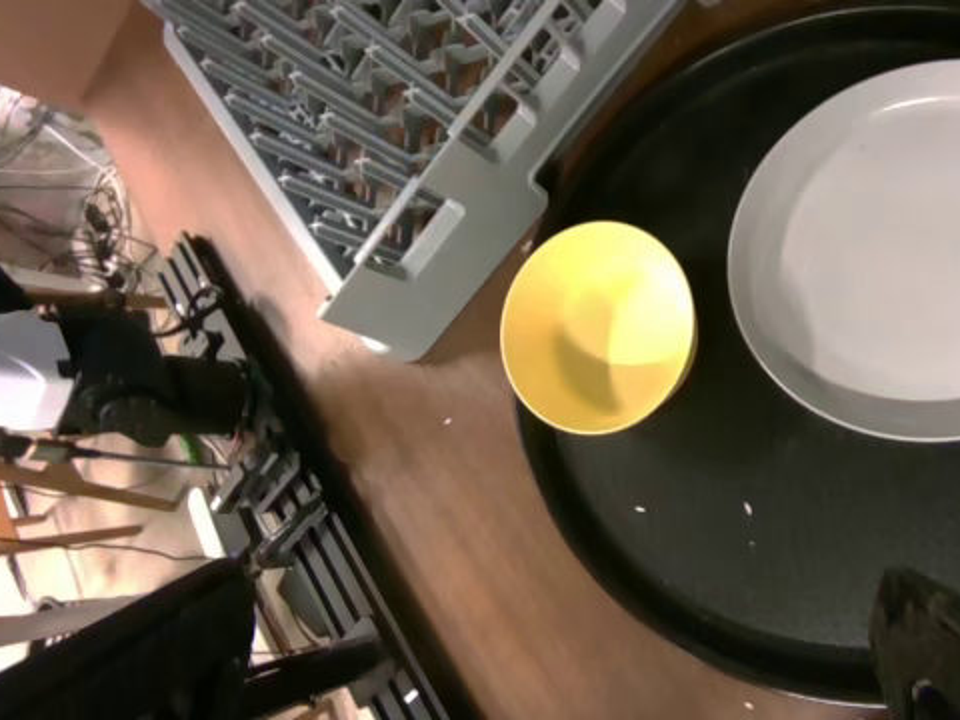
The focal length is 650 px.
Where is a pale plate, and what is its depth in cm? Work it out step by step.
Position in the image: (953, 239)
Edge pixels: (951, 63), (951, 439)
Apparent span = 439 − 63 = 376 px
Actual span ≈ 18.4 cm
Depth = focal length × actual span ÷ apparent span = 650 × 18.4 ÷ 376 = 31.8 cm
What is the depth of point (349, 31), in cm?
53.7
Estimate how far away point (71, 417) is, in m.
0.423
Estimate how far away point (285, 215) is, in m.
0.528
